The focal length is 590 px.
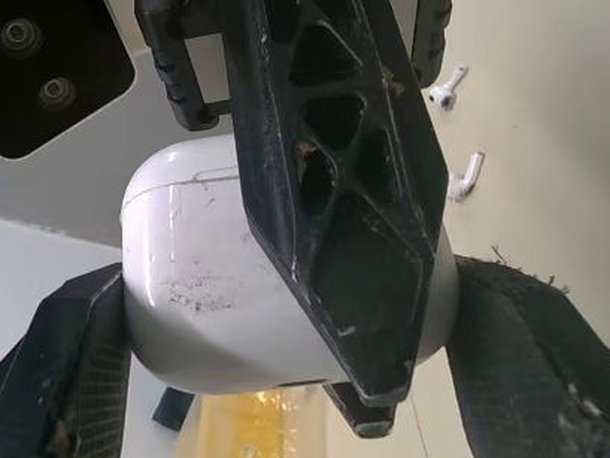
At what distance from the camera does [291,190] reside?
0.07 meters

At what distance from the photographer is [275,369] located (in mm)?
88

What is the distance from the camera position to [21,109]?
132 millimetres

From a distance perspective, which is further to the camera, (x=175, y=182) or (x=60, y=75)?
(x=60, y=75)

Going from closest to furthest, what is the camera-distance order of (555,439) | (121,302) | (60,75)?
(555,439) → (121,302) → (60,75)

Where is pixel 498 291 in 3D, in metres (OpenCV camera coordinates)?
(0.026, 0.008, 0.081)

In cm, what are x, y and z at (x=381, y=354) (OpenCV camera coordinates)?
(0.9, 1.5, 6.9)

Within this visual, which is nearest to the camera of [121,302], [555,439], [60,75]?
[555,439]

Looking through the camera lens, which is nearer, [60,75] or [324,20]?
[324,20]

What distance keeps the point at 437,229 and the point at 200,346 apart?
3.8 cm

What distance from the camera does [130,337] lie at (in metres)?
0.09

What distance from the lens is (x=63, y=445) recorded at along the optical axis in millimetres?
60

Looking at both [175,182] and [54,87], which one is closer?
[175,182]

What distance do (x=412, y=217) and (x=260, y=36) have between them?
0.03 meters

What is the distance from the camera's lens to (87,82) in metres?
0.14

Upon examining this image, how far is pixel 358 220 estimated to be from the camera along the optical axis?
73mm

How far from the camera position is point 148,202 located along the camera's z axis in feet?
0.30

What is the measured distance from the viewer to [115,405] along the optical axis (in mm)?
83

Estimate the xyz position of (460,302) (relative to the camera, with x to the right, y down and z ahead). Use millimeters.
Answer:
(23, 11, 90)

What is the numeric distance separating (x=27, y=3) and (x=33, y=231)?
0.79 m

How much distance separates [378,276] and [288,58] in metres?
0.03

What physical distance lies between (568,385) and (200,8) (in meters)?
0.09
